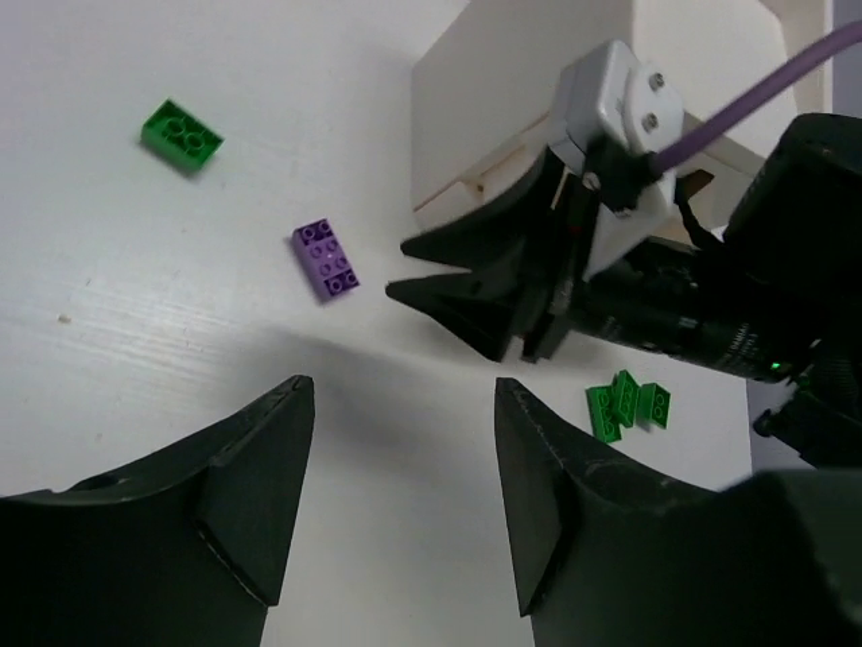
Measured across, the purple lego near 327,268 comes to 3.5 cm.
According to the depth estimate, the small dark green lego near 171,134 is 38.6 cm from the camera.
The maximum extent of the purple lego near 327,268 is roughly 6.1 cm.
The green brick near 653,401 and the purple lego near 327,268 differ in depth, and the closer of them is the purple lego.
